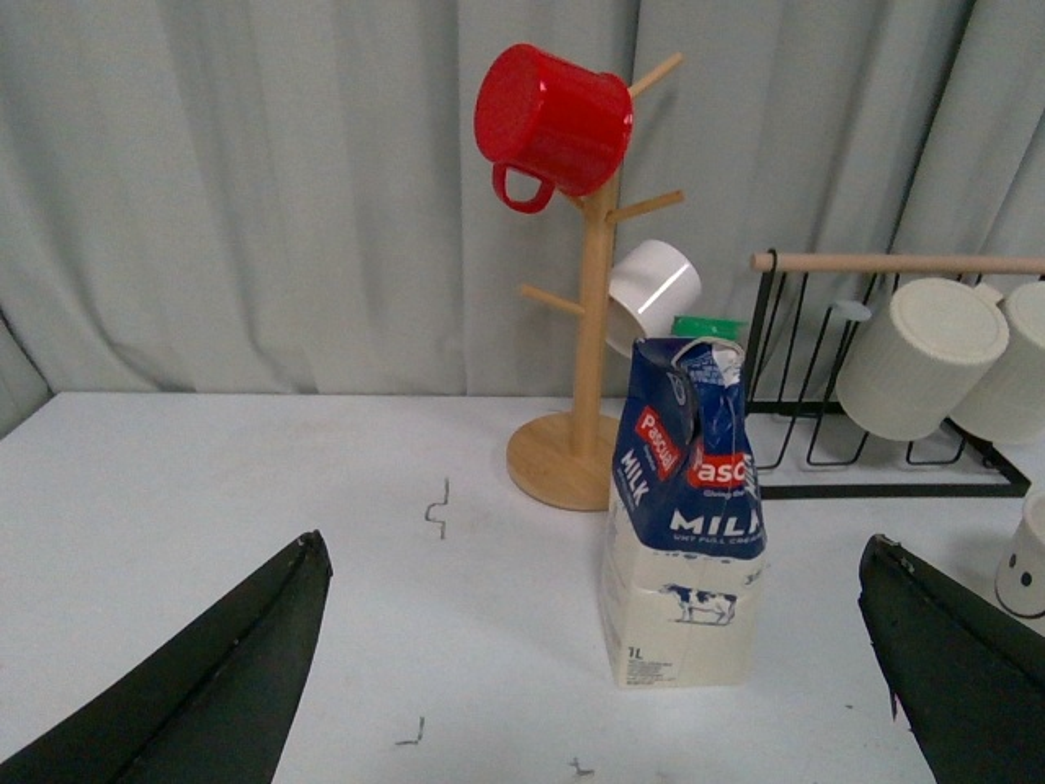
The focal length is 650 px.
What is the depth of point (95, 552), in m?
0.450
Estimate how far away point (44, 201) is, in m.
0.504
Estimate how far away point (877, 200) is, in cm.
51.8
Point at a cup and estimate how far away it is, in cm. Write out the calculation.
Location: (552, 121)
Endpoints: (475, 109), (621, 163)
Size in pixels = sqrt((621 - 475)**2 + (163 - 109)**2) = 156 px
Actual size ~ 9.1 cm
Distance = focal length * actual size / size in pixels = 650 * 9.1 / 156 = 37.9 cm
